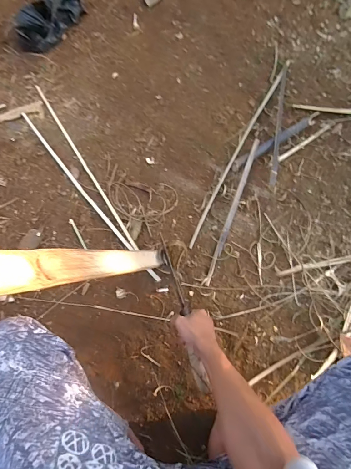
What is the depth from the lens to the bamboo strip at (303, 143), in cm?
93.1
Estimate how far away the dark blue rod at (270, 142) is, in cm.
91.9
